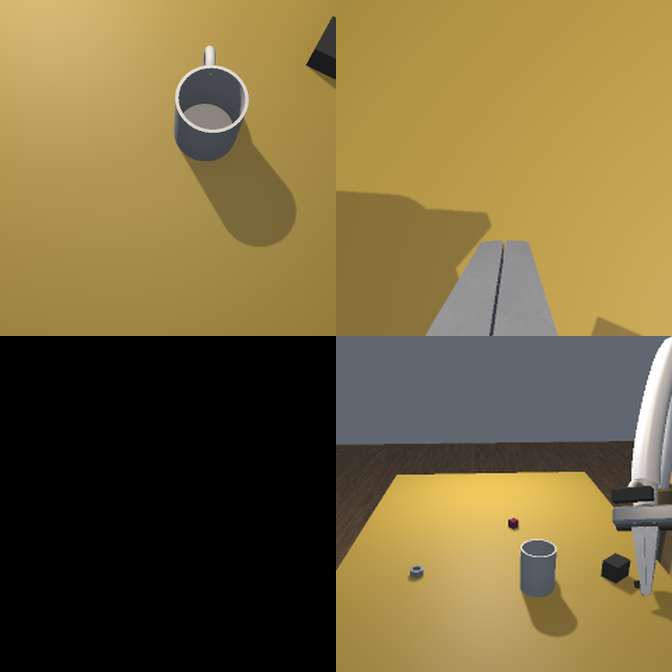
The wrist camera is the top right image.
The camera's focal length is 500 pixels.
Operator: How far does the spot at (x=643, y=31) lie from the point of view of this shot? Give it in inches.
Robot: 7.9 in from the camera.
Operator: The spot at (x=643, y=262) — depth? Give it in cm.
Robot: The spot at (x=643, y=262) sits about 17.1 cm away.
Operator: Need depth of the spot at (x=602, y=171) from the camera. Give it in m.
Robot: Approximately 0.185 m.
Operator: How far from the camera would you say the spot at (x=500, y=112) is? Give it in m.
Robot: Depth: 0.207 m.
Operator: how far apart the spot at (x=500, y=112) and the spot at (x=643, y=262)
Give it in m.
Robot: Looks like 0.082 m.
